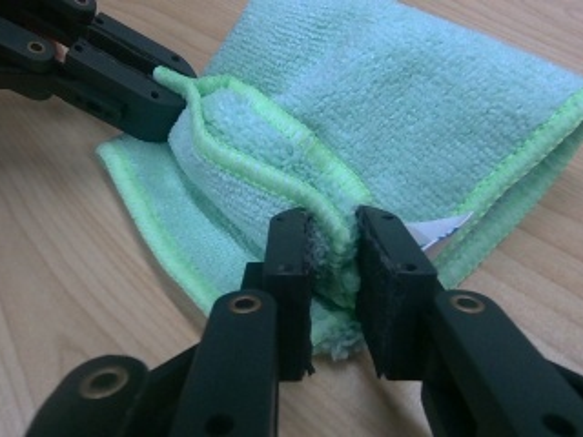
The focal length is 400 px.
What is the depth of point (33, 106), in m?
0.198
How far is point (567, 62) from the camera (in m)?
0.155
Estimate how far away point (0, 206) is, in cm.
16.1
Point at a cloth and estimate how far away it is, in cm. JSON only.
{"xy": [361, 104], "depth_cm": 10.4}
